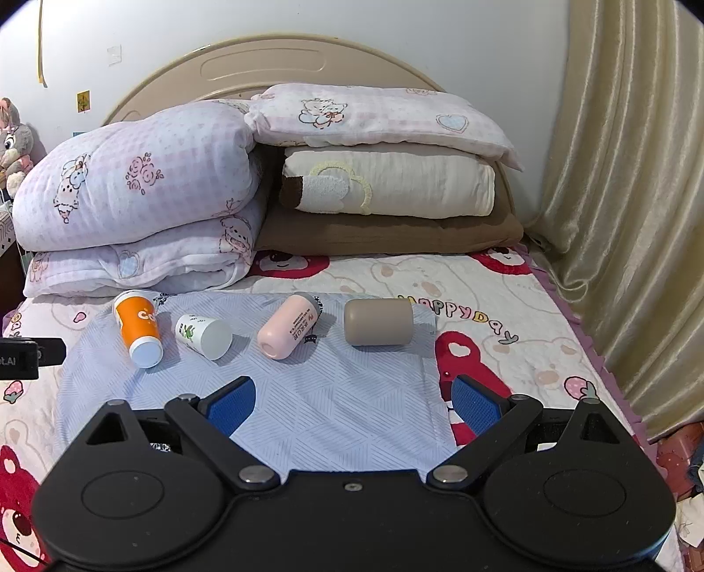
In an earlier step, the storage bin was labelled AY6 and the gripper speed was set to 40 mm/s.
Operator: I want to know how far the pink cup at (288, 327) is from the orange paper cup at (137, 329). In m, please. No need to be exact.
Robot: 0.26 metres
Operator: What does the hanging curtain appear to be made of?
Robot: Shiny woven fabric
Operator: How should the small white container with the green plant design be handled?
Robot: It should be grasped gently around its sides, with only light pressure, so that it is neither crushed nor sent rolling.
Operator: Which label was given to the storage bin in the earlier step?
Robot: The storage bin was labelled AY6.
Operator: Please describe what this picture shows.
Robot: A two-fingered gripper is positioned over a bed on which four cup-like containers lie on a pale blue cloth, with folded bedding and pillows behind them and a curtain to the right.
